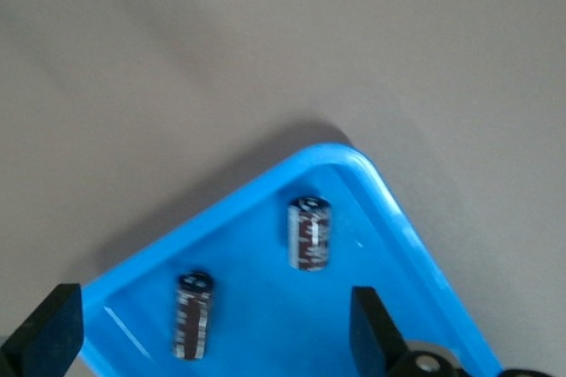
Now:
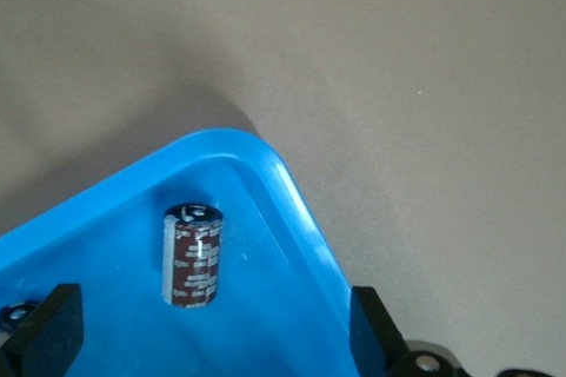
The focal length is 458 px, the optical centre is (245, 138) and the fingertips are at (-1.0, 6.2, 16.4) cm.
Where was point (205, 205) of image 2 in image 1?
[316, 198]
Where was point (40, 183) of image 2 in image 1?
[198, 189]
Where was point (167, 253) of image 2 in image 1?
[292, 232]
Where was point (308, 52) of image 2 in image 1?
[384, 79]
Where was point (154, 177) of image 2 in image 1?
[279, 181]
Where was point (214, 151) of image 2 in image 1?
[321, 159]
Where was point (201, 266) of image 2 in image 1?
[318, 241]
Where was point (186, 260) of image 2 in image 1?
[306, 237]
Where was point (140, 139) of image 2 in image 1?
[266, 154]
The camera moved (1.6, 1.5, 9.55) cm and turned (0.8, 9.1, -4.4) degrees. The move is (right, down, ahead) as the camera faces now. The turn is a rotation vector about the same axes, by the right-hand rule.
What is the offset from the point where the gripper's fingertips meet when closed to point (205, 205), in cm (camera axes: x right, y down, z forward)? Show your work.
Same point in image 1: (316, 198)
Lens distortion: small
With the camera's turn undone = (316, 198) rotated by (-0.8, -9.1, 4.4) degrees = (238, 206)
Shift in x = 238 - 205 = 33 px
Pixels from centre = 238 - 245 = -7 px
Depth = (focal length × move right - pixels from centre × move ahead) / shift = (458 × 1.6 - (-7) × 9.55) / 33 = (732.8 - (-66.85)) / 33 = 799.65 / 33 = 24.2 cm
Right of the camera = (x - centre x) × depth / focal length = (205 - 245) × 24.2 / 458 = -2.1 cm
Down from the camera = (y - centre y) × depth / focal length = (205 - 138) × 24.2 / 458 = 3.5 cm
Offset = (right, down, depth) - fingertips = (-2.1, 3.5, 24.2) - (-1.0, 6.2, 16.4) = (-1.1, -2.7, 7.8) cm
If I closed now, would that point be between the fingertips? no
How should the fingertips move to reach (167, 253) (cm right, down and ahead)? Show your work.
Same point in image 1: (292, 232)
Lens distortion: small
With the camera's turn undone = (292, 232) rotated by (-0.8, -9.1, 4.4) degrees = (212, 239)
Shift in x = 212 - 167 = 45 px
Pixels from centre = 212 - 245 = -33 px
Depth = (focal length × move right - pixels from centre × move ahead) / shift = (458 × 1.6 - (-33) × 9.55) / 45 = (732.8 - (-315.15)) / 45 = 1047.95 / 45 = 23.3 cm
Right of the camera = (x - centre x) × depth / focal length = (167 - 245) × 23.3 / 458 = -4.0 cm
Down from the camera = (y - centre y) × depth / focal length = (253 - 138) × 23.3 / 458 = 5.9 cm
Offset = (right, down, depth) - fingertips = (-4.0, 5.9, 23.3) - (-1.0, 6.2, 16.4) = (-3.0, -0.3, 6.9) cm
If I closed now, would that point be between the fingertips? no
